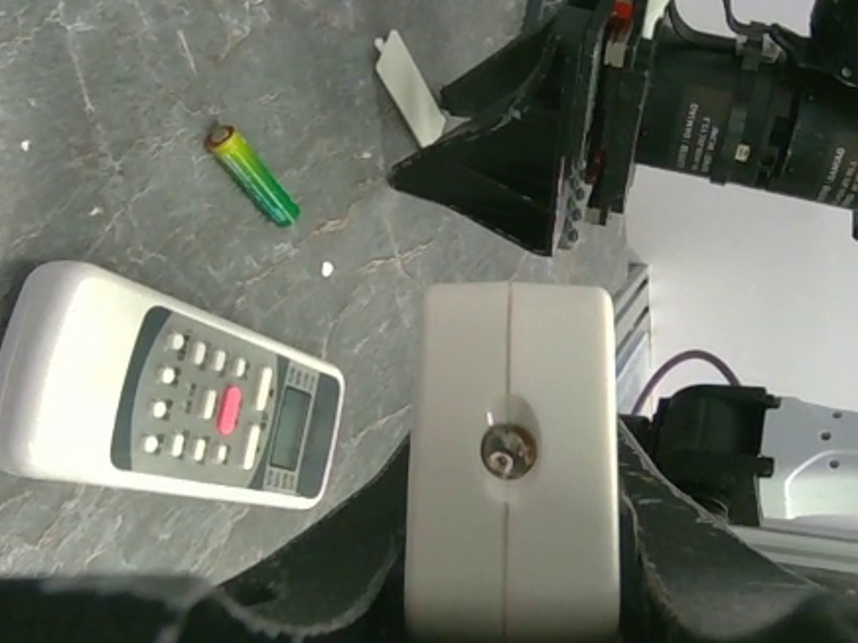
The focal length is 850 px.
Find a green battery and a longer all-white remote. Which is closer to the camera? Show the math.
Green battery: at (255, 178), depth ~ 27.9 cm
Longer all-white remote: at (511, 411), depth ~ 7.9 cm
Compare the depths: 7.9 < 27.9
Closer to the camera: longer all-white remote
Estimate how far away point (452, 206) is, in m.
0.366
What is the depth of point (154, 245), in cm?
25.1
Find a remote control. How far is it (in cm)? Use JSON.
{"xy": [166, 411], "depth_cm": 23.6}
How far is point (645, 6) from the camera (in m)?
0.298
